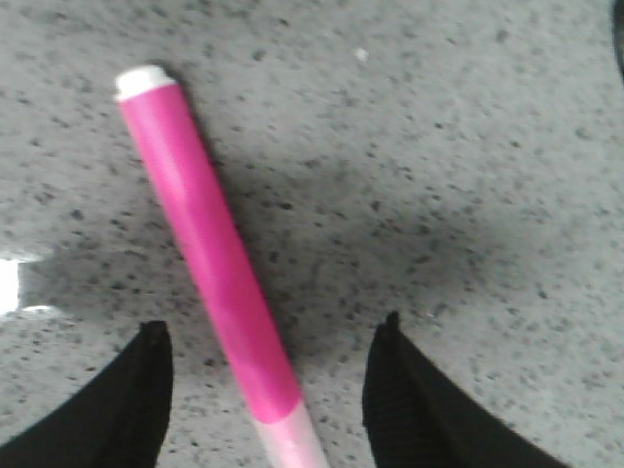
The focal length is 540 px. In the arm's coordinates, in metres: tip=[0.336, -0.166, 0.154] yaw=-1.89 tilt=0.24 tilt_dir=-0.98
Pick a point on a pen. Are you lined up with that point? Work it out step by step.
Pen: pixel (150, 99)
Going straight down, the gripper lands at: (256, 318)
Offset right in the image ≈ -0.028 m
Offset up in the image ≈ 0.055 m
Image right, in the arm's axes = (cos(yaw), sin(yaw)) = (cos(-1.89), sin(-1.89)) = (-0.314, -0.949)
Image up, in the arm's axes = (-sin(yaw), cos(yaw)) = (0.949, -0.314)
Move = offset right × image right + offset up × image up = -0.028 × (-0.314, -0.949) + 0.055 × (0.949, -0.314) = (0.061, 0.009) m
Goal = tip + move = (0.336, -0.166) + (0.061, 0.009) = (0.397, -0.157) m
Distance to move = √(0.061² + 0.009²) = 0.062 m
Lined up (within 0.02 m)? 0.062 ≥ 0.02, so no
